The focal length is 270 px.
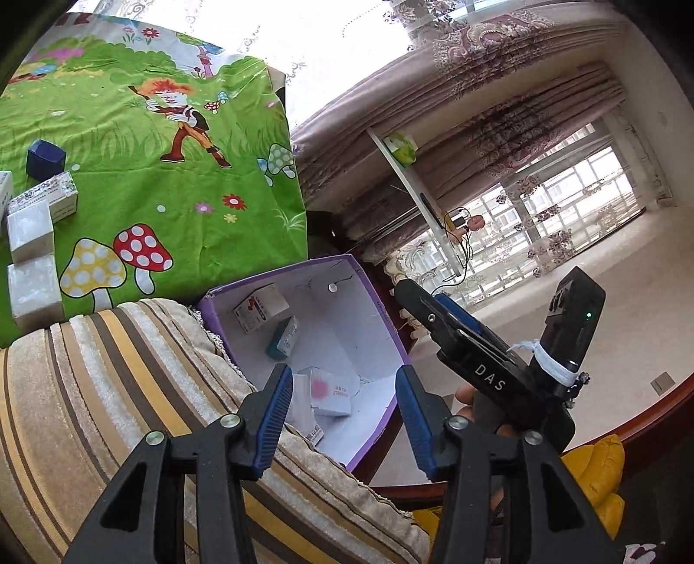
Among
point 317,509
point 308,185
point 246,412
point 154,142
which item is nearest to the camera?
point 246,412

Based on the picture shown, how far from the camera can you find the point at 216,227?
0.273 metres

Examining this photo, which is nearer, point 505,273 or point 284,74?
point 284,74

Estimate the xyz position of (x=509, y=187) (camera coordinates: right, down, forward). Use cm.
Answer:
(102.1, -68.7, 129.7)

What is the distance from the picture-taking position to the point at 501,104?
1.021 metres

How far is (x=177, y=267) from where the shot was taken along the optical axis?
217 mm

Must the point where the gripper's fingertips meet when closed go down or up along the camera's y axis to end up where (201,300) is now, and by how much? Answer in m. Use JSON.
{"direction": "up", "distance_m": 0.034}

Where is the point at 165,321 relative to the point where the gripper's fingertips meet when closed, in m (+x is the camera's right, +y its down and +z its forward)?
(-0.120, -0.020, 0.023)

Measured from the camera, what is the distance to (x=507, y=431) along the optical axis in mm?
129

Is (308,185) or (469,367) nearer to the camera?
(469,367)

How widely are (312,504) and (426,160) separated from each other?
1.690 meters

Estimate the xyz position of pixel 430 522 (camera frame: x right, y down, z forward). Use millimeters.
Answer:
(243, 613, 516)

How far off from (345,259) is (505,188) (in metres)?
1.436

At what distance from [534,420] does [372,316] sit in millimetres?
381

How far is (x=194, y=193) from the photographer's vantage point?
0.871ft

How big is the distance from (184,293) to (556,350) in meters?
0.299

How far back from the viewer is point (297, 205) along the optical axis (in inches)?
15.99

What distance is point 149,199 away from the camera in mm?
212

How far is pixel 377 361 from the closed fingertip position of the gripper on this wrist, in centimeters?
39.0

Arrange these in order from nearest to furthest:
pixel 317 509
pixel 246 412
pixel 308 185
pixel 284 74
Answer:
pixel 246 412
pixel 317 509
pixel 284 74
pixel 308 185

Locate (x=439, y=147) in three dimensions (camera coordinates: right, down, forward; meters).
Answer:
(0.579, -0.911, 1.335)

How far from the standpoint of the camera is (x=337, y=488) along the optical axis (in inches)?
5.14

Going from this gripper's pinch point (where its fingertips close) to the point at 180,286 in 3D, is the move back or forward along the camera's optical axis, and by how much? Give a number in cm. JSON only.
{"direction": "forward", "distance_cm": 8.6}

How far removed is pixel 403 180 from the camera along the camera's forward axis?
892mm

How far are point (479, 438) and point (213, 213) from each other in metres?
0.322

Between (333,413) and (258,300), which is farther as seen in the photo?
(333,413)

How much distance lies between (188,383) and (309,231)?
153.1 cm
